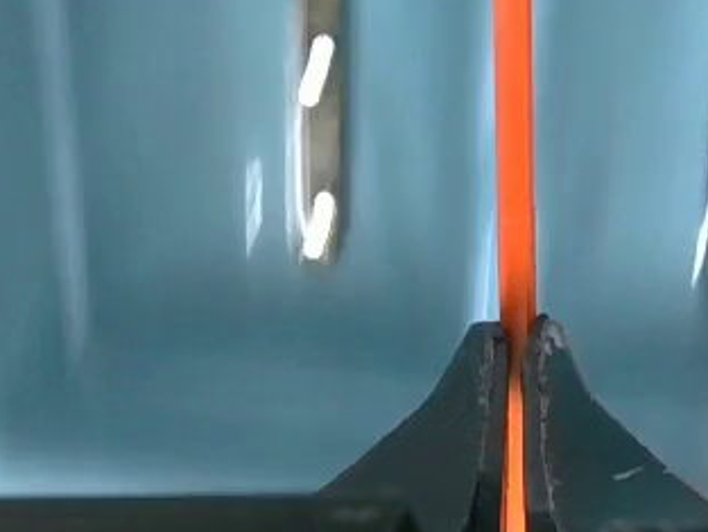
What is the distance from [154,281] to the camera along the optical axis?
0.27 meters

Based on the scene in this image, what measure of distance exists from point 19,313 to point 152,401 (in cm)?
4.1

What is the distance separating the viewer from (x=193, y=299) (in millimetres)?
270

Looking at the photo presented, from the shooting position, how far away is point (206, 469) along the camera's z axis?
0.23 metres

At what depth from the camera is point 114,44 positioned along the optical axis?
0.827 feet

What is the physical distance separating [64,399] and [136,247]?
1.81 inches

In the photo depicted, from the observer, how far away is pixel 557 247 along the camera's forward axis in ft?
0.83

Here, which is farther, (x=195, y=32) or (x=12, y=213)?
(x=195, y=32)

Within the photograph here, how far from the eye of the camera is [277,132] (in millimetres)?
267

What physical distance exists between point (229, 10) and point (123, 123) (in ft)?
0.14

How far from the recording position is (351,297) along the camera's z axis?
0.28 meters

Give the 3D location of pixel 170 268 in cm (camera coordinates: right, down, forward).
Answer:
(-5.2, 0.0, 26.8)

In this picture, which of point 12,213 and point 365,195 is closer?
point 12,213

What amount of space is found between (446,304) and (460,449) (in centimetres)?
18.0

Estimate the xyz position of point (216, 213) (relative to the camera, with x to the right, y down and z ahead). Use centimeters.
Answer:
(-4.0, -1.6, 27.6)

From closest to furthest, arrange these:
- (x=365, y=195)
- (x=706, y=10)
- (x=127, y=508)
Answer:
(x=127, y=508), (x=706, y=10), (x=365, y=195)

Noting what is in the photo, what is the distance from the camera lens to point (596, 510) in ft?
0.24
